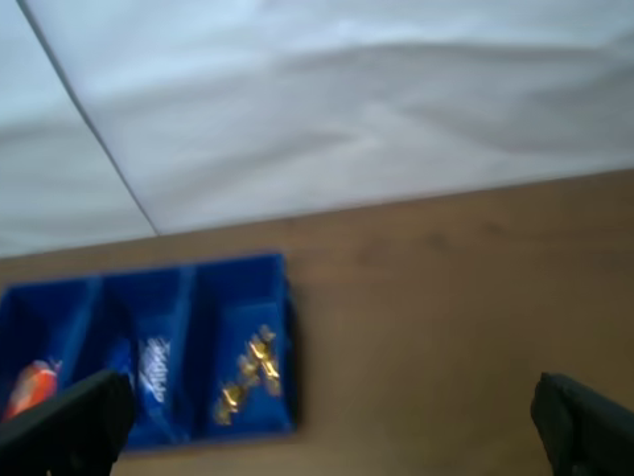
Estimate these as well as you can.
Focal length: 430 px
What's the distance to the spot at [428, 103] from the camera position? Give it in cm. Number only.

46

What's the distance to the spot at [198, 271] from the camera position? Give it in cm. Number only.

44

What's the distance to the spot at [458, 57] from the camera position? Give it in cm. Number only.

43

